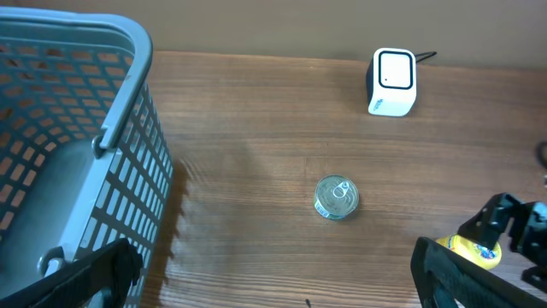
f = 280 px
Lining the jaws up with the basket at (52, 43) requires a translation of 27.0 cm to the left and 4.7 cm up.
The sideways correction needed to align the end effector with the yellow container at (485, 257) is 26.9 cm to the right.
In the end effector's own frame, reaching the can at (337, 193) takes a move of 11.1 cm to the right, 20.2 cm down and 33.4 cm forward.
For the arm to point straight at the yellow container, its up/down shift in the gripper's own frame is 19.8 cm down.
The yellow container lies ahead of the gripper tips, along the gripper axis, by 18.6 cm.
